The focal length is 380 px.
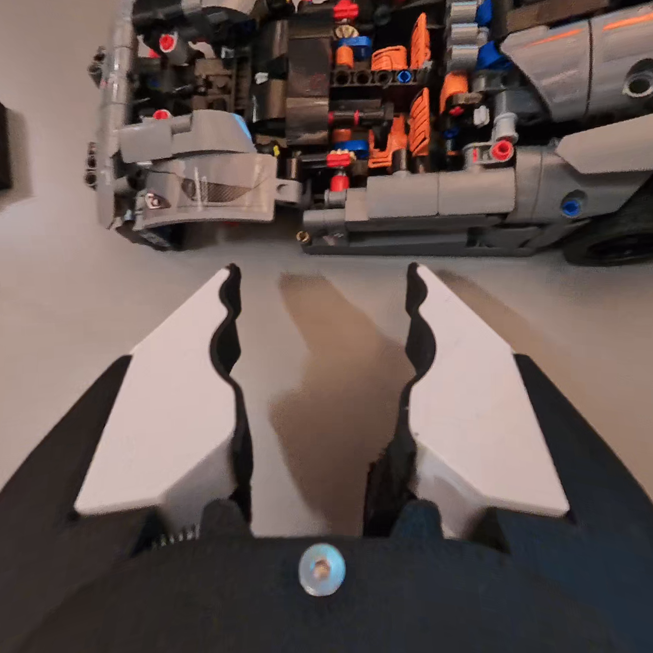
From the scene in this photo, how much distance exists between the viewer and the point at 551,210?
0.410 feet

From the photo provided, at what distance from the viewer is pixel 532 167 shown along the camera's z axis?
0.12 m

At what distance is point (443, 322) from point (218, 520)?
0.07m

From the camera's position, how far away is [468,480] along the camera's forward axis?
0.213 feet

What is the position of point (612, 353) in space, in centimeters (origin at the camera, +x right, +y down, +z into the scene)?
(12.2, 1.1, 16.2)

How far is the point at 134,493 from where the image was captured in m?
0.06

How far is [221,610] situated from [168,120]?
0.478ft

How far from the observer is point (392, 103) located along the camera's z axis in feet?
0.45

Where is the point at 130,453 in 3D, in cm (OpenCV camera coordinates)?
(-3.5, 2.2, 6.9)

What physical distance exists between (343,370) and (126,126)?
5.16 inches

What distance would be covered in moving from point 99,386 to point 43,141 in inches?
7.50

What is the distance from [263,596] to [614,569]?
4.8 centimetres

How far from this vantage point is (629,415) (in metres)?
0.16

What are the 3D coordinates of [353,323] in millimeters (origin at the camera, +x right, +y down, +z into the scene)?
(12, -2, 172)

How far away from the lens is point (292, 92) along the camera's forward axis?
135 millimetres

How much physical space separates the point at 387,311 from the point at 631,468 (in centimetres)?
11.5

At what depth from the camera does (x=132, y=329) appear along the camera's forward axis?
0.18 meters

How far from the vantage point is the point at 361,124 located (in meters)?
0.14
